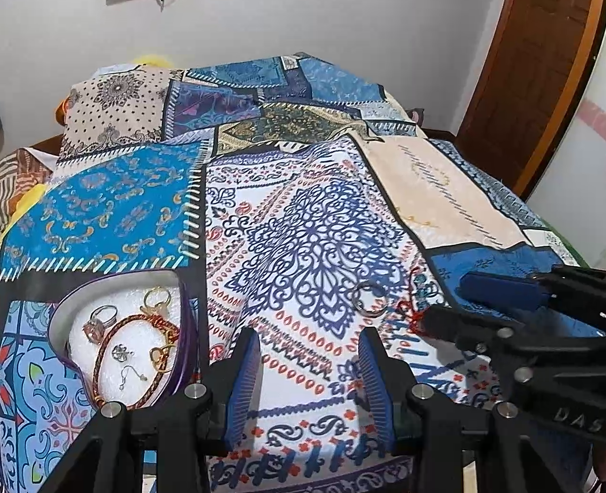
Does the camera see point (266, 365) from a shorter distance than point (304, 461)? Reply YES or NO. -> NO.
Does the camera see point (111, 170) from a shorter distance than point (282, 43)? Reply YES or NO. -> YES.
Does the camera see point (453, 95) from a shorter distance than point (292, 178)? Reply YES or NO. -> NO.
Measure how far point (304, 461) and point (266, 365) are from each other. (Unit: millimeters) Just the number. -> 51
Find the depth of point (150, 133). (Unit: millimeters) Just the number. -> 441
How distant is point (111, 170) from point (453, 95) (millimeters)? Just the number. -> 2239
